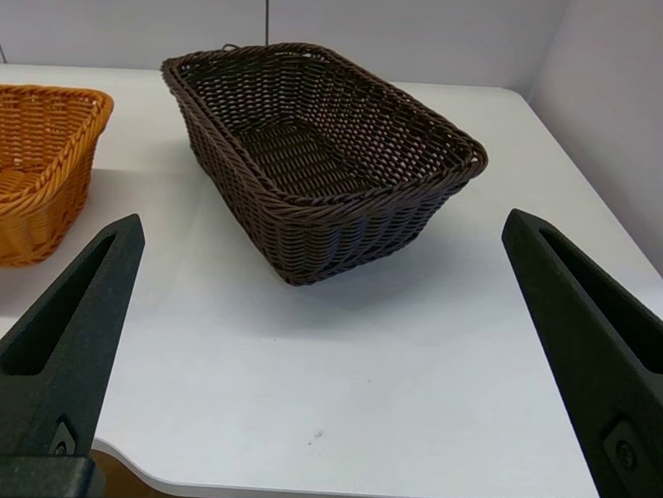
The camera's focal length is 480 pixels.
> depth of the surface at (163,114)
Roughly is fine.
25 in
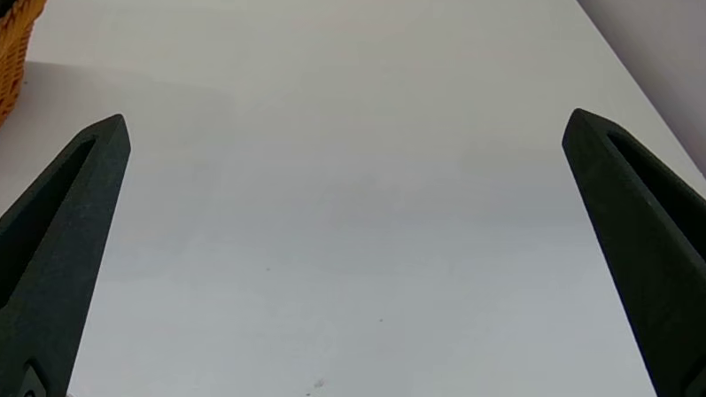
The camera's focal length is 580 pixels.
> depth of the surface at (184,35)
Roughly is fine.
22 in
